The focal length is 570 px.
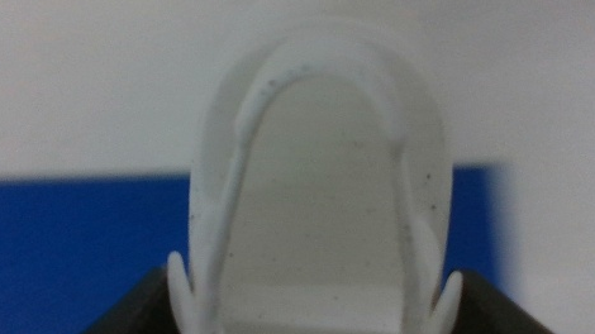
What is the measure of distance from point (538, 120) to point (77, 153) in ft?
0.475

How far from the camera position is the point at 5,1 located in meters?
0.181

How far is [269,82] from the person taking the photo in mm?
174

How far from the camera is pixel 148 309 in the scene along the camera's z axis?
99 mm

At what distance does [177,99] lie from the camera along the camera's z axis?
0.182m

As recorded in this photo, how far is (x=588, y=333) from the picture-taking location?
18.1 cm

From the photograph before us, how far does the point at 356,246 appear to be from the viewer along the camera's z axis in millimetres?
175

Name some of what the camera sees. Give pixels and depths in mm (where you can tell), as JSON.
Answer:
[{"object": "blue mat", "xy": [36, 270]}, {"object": "sneaker", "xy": [320, 192], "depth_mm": 174}]

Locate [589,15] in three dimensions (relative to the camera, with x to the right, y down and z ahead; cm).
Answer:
(8.8, -4.6, 17.9)

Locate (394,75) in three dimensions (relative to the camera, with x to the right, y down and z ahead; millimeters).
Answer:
(30, -29, 181)

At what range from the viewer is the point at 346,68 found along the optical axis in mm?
176

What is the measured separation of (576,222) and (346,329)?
0.256 feet

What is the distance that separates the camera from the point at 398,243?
173mm

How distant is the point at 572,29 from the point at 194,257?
0.445 ft

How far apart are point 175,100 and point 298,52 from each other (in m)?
0.042
